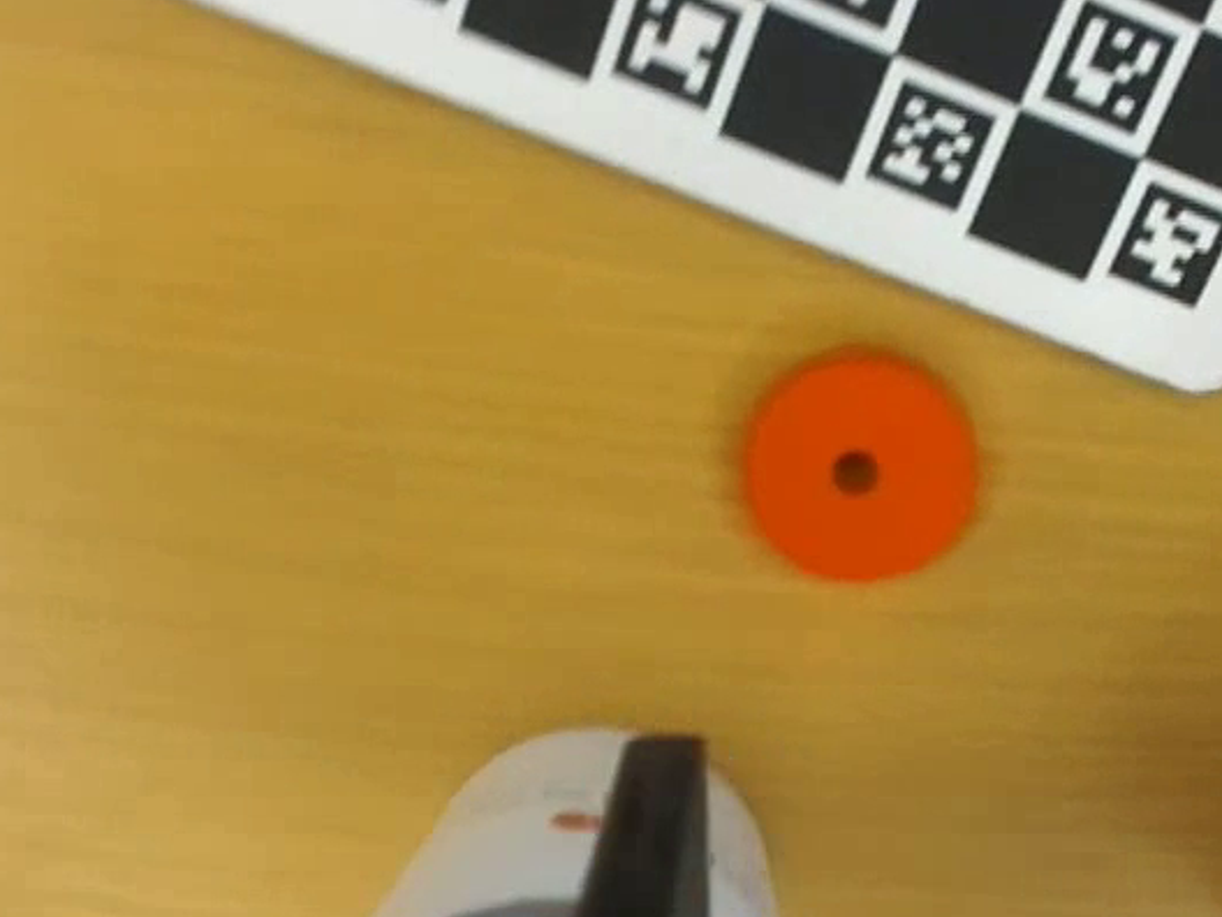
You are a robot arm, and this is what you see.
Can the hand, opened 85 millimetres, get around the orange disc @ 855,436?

yes

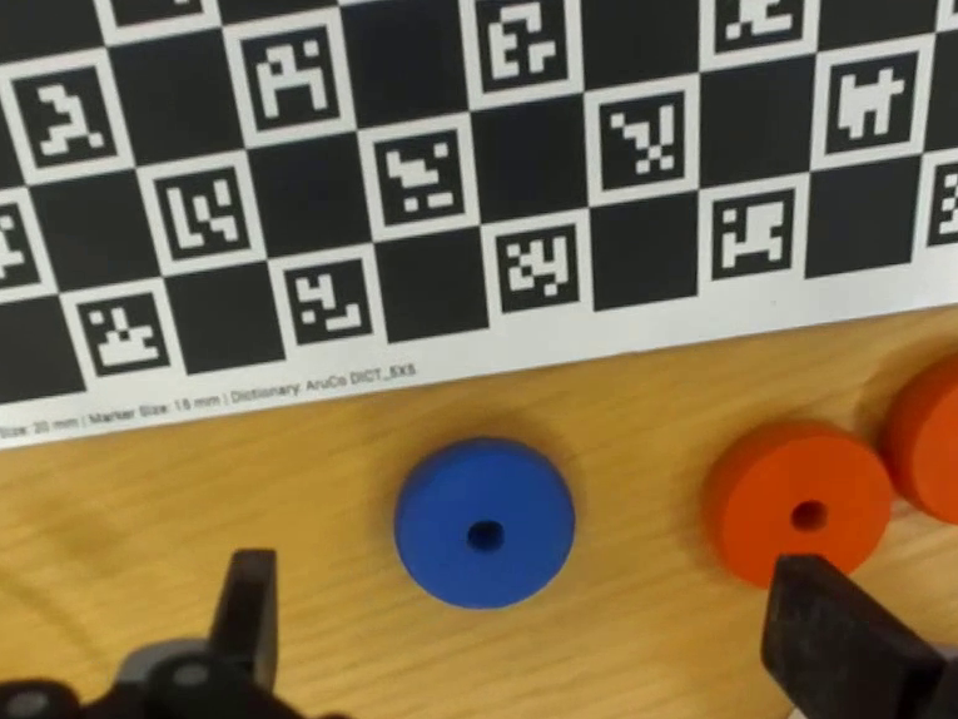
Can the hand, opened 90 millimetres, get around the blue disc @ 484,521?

yes

